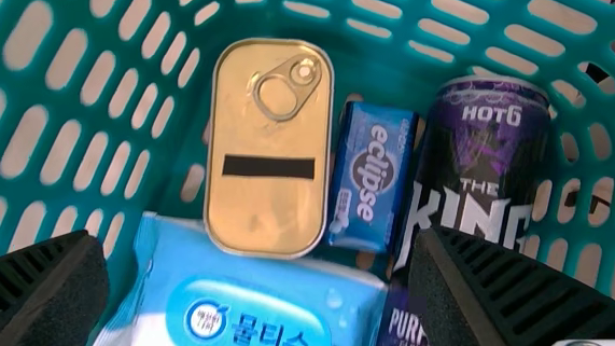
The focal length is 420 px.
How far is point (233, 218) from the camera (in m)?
0.196
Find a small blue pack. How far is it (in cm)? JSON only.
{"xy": [378, 134], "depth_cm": 22.2}
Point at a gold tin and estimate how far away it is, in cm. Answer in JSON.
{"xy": [270, 121], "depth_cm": 19.8}
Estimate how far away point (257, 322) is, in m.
0.199
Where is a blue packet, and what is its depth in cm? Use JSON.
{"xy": [270, 338], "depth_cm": 19.8}
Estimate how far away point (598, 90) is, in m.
0.179
